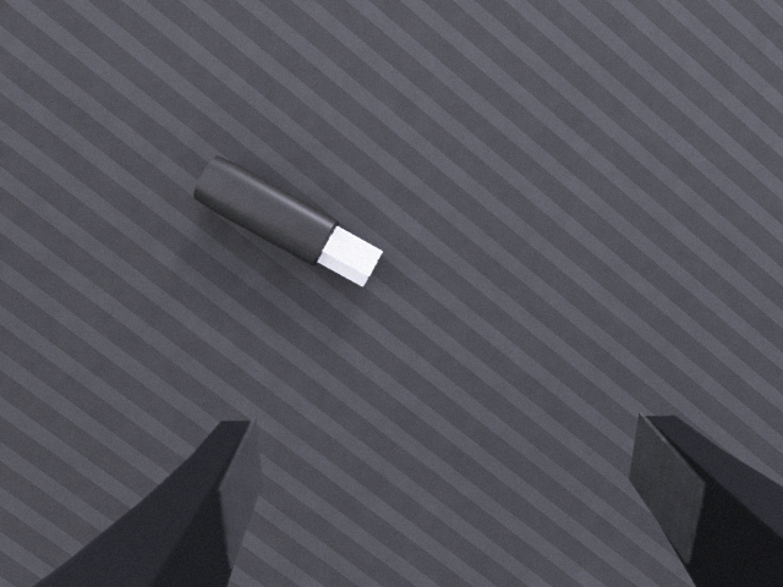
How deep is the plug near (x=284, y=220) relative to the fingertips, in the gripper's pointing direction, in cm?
5.6
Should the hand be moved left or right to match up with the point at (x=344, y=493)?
left
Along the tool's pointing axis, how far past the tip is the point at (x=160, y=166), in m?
0.071
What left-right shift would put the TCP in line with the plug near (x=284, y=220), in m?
left by 0.040
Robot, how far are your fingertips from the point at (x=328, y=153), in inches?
3.8
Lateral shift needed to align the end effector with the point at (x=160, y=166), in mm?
left by 78
